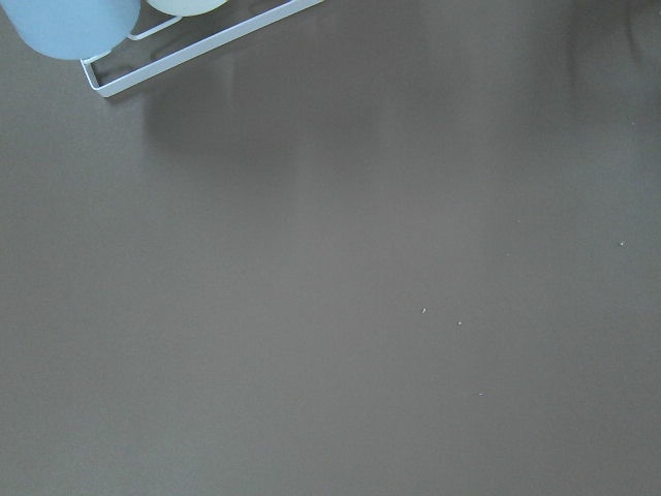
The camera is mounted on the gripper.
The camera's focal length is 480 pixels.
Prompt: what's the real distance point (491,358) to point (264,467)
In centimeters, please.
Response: Roughly 18.0cm.

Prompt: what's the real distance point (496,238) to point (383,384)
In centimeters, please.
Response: Roughly 13.4cm.

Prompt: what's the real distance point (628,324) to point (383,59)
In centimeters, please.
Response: Roughly 26.4cm.

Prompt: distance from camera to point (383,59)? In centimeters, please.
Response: Roughly 36.7cm.

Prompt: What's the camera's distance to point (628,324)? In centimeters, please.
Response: Roughly 34.1cm.

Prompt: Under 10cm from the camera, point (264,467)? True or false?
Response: False.

